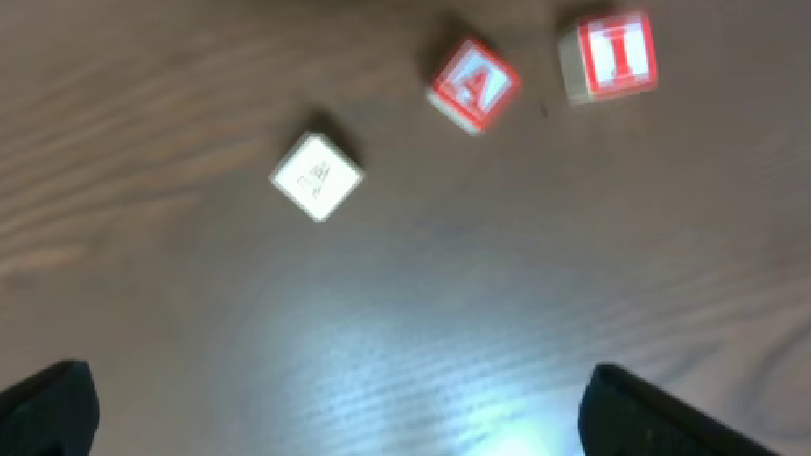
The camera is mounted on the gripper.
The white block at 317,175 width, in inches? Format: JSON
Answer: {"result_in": 1.3}
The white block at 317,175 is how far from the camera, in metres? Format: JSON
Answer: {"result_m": 0.247}
